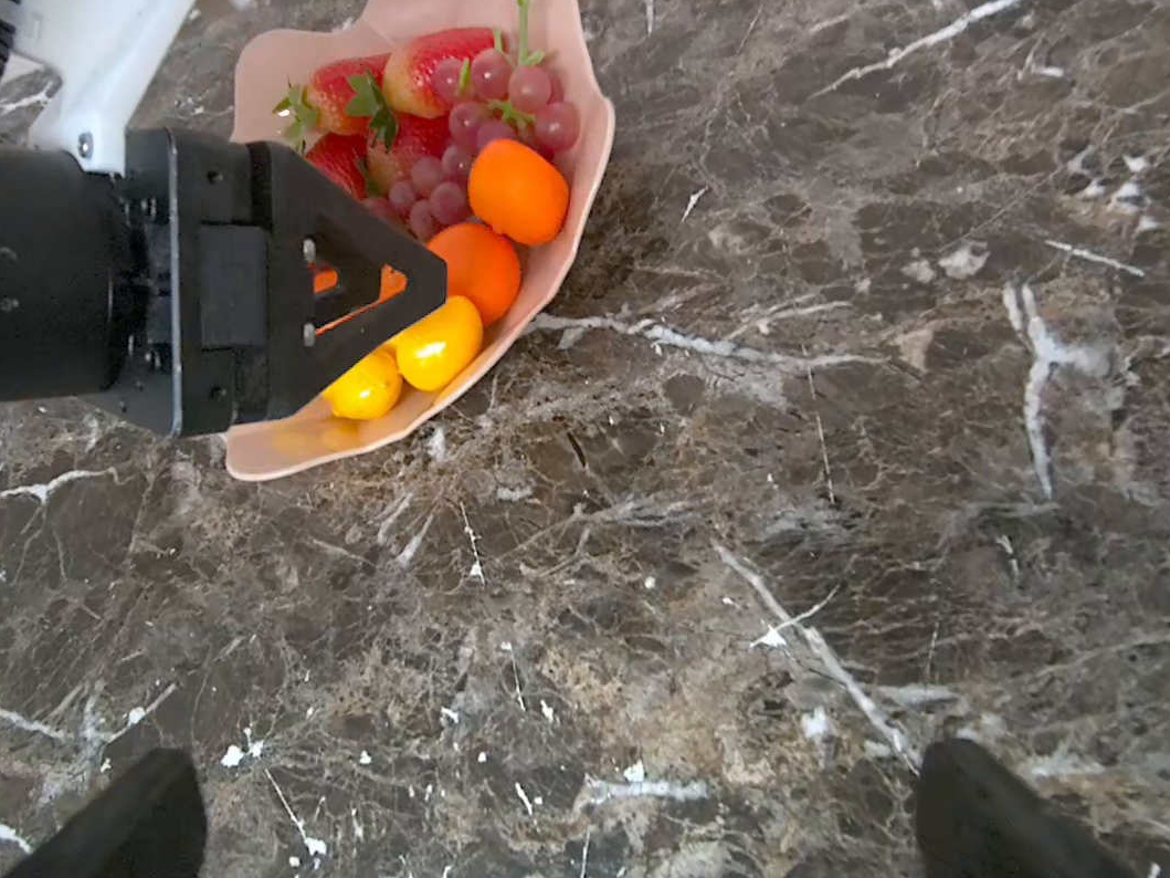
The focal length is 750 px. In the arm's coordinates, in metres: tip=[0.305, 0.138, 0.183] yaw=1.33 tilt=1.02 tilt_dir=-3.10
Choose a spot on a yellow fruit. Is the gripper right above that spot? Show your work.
Yellow fruit: at (434, 349)
Where the gripper would land: (779, 777)
Error right in the picture ≈ -0.100 m
Error up in the picture ≈ 0.136 m
Picture right, in the arm's axes = (cos(yaw), sin(yaw)) = (cos(1.33), sin(1.33)) = (0.238, 0.971)
Picture up, in the arm's axes = (-sin(yaw), cos(yaw)) = (-0.971, 0.238)
Move = error right × picture right + error up × picture up = -0.100 × (0.238, 0.971) + 0.136 × (-0.971, 0.238) = (-0.156, -0.065) m
Target = tip + move = (0.305, 0.138) + (-0.156, -0.065) = (0.149, 0.073) m
Length of the move = √((-0.156)² + (-0.065)²) = 0.169 m
Lined up (within 0.02 m)? 0.169 ≥ 0.02, so no
